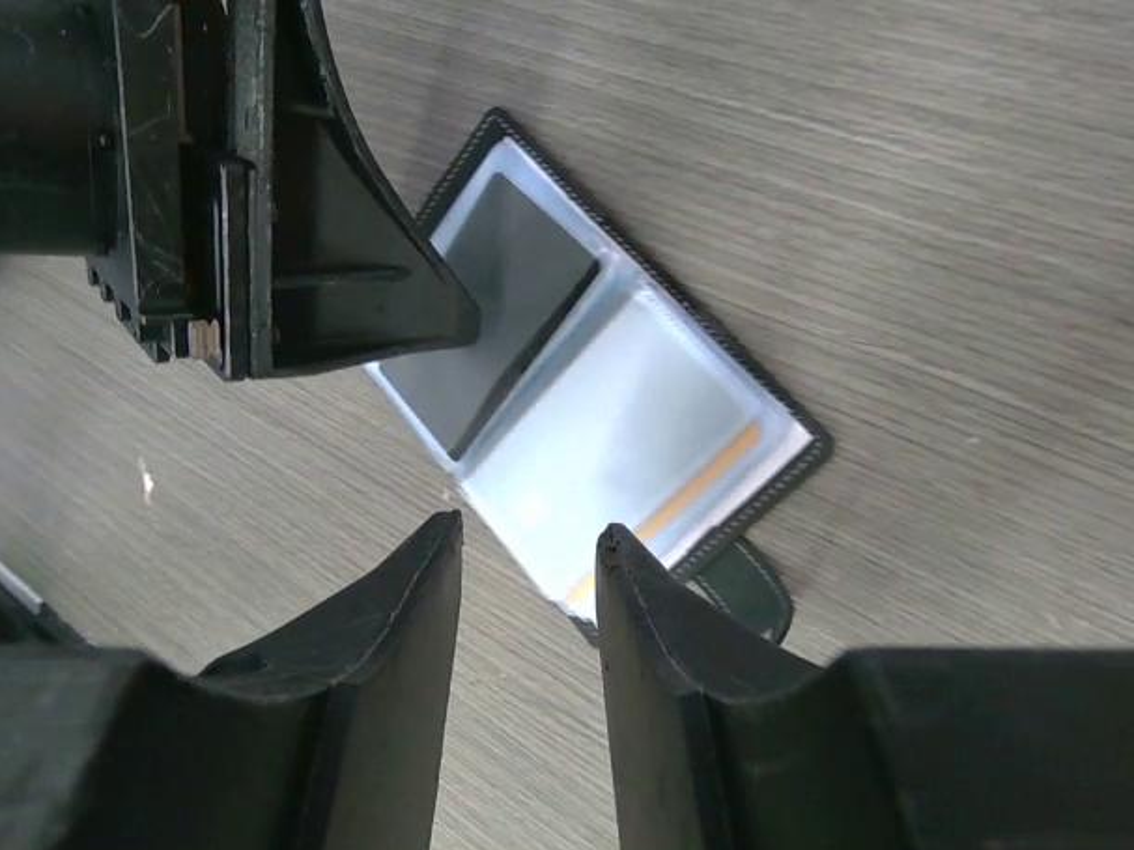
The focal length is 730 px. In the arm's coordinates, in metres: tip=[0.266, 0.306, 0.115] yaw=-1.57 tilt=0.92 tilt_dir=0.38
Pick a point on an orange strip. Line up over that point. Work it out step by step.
Orange strip: pixel (701, 482)
Spot straight below the gripper: (651, 496)
Error right in the picture ≈ 0.015 m
Error up in the picture ≈ 0.005 m
Picture right, in the arm's axes = (cos(yaw), sin(yaw)) = (cos(-1.57), sin(-1.57)) = (0.001, -1.000)
Picture up, in the arm's axes = (-sin(yaw), cos(yaw)) = (1.000, 0.001)
Move = error right × picture right + error up × picture up = 0.015 × (0.001, -1.000) + 0.005 × (1.000, 0.001) = (0.005, -0.015) m
Target = tip + move = (0.266, 0.306) + (0.005, -0.015) = (0.271, 0.291) m
Distance to move = √(0.005² + (-0.015)²) = 0.016 m
Already lined up (within 0.02 m)? 0.016 < 0.02, so yes
